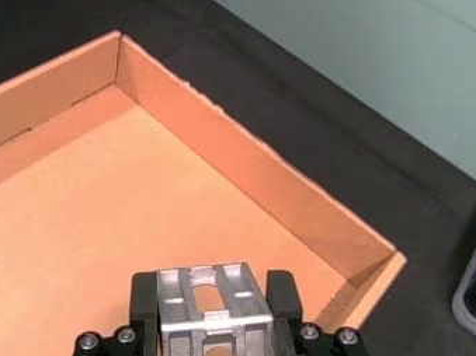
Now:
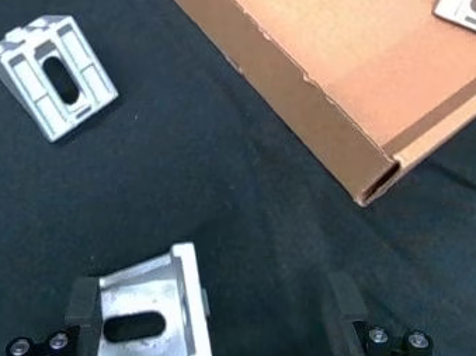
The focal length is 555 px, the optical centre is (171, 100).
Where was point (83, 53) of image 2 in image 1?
out of view
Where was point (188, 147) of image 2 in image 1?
out of view
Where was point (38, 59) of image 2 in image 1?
out of view
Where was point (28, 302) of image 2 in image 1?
out of view
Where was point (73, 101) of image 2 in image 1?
out of view
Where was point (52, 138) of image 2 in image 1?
out of view
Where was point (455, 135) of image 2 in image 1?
out of view
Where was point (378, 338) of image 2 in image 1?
on the gripper
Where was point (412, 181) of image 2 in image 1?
out of view
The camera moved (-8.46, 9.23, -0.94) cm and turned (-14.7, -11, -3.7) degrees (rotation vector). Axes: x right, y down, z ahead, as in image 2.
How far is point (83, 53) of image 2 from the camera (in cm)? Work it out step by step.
Same point in image 1: out of view, so can't triangulate
Estimated depth ≈ 22.6 cm
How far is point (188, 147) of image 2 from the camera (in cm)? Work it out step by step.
Same point in image 1: out of view, so can't triangulate
Estimated depth ≈ 23.1 cm
